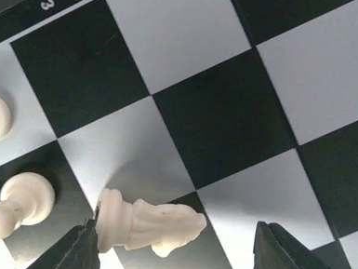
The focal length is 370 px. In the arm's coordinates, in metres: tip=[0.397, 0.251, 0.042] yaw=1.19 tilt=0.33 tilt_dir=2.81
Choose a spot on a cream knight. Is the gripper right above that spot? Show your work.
Cream knight: at (149, 225)
Where the gripper would land: (177, 228)
Offset right in the picture ≈ -0.008 m
Offset up in the picture ≈ 0.001 m
Picture right, in the arm's axes = (cos(yaw), sin(yaw)) = (cos(1.19), sin(1.19)) = (0.372, 0.928)
Picture up, in the arm's axes = (-sin(yaw), cos(yaw)) = (-0.928, 0.372)
Move = offset right * picture right + offset up * picture up = -0.008 * (0.372, 0.928) + 0.001 * (-0.928, 0.372) = (-0.004, -0.007) m
Goal = tip + move = (0.397, 0.251) + (-0.004, -0.007) = (0.393, 0.244) m
Length of the move = sqrt((-0.004)^2 + (-0.007)^2) = 0.008 m
Lined up (within 0.02 m)? 0.008 < 0.02, so yes
